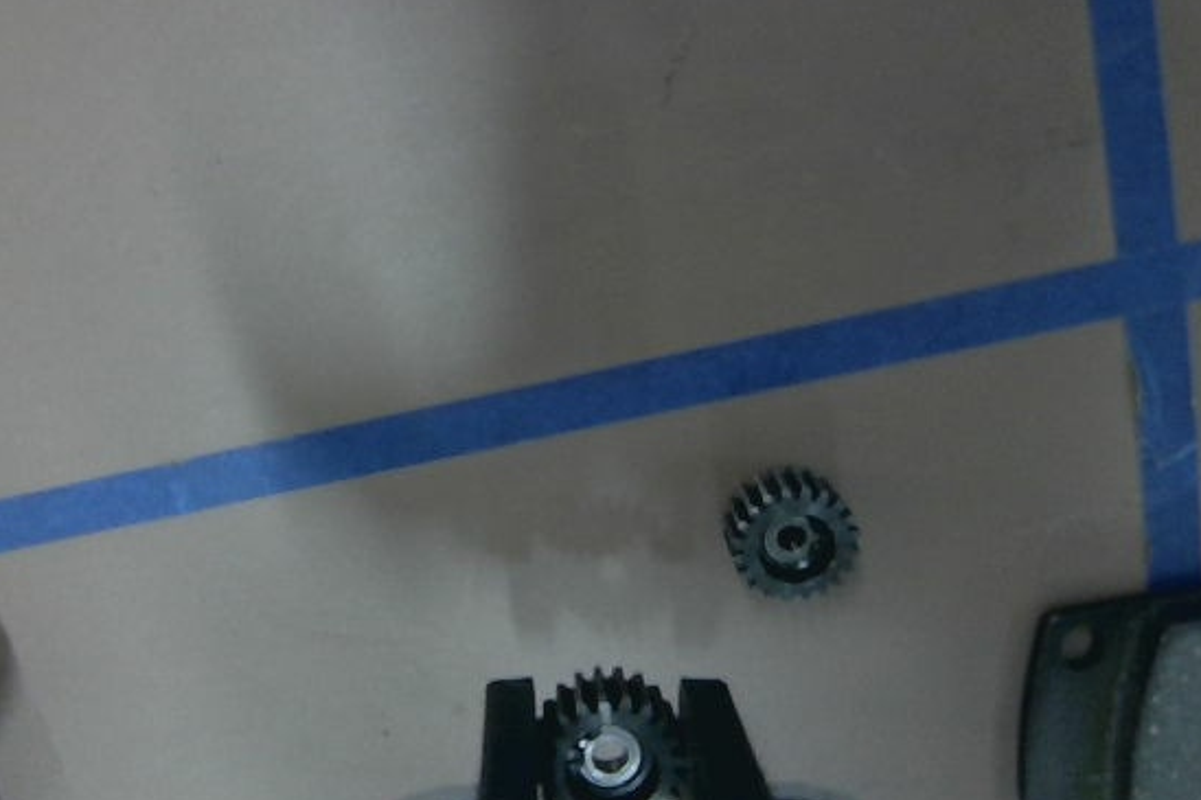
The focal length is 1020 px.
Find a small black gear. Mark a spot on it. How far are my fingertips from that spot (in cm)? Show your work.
Where the fingertips would meet: pixel (606, 743), depth ≈ 16.0 cm
Small black gear: pixel (792, 533), depth ≈ 17.8 cm
Ahead = object depth − fingertip depth = 17.8 − 16.0 = 1.8 cm
Right of the fingertips ≈ 3.4 cm
Down from the fingertips ≈ -3.0 cm
Distance = √(ahead² + right² + down²) = √(1.8² + 3.4² + (-3.0)²) = 4.9 cm
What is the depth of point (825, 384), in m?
0.176
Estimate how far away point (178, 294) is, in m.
0.174
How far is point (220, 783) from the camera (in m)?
0.199
